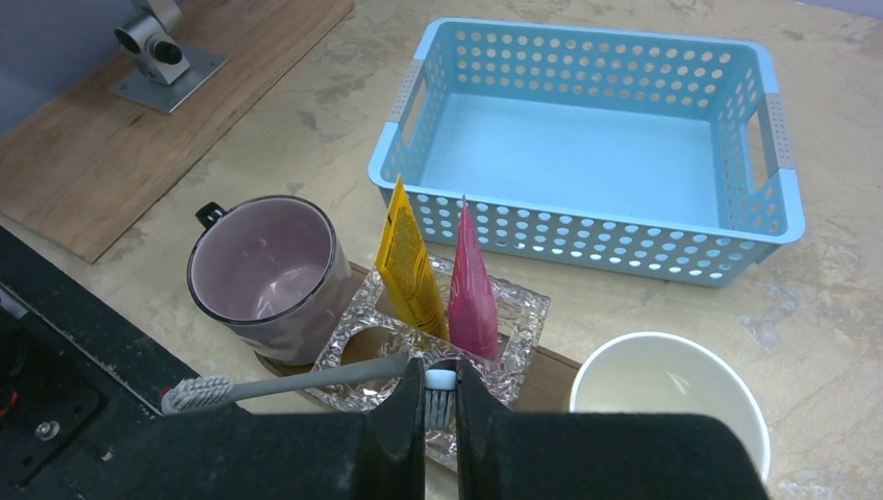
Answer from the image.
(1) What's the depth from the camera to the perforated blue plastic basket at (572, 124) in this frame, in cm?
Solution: approx. 45.7 cm
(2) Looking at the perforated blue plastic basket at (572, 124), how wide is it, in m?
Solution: approx. 0.297 m
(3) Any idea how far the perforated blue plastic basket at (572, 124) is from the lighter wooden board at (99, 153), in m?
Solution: approx. 0.494 m
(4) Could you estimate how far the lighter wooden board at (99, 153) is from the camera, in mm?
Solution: approx. 471 mm
